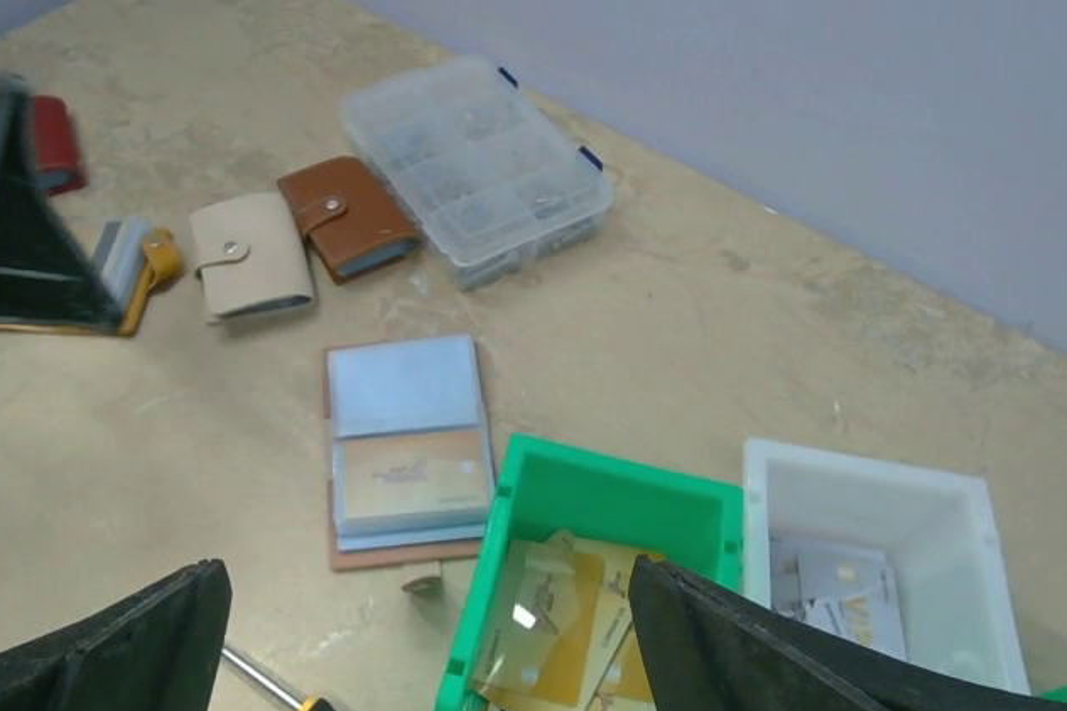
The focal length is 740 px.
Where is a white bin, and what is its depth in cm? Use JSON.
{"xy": [907, 510], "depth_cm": 38.3}
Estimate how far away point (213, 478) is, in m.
0.458
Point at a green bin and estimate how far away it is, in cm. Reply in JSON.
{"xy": [623, 502], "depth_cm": 38.7}
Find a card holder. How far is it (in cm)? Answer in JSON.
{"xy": [245, 252], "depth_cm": 52.4}
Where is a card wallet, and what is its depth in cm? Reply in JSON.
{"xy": [355, 227], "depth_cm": 53.9}
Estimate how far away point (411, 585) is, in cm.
38.0
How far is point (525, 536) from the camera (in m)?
0.429
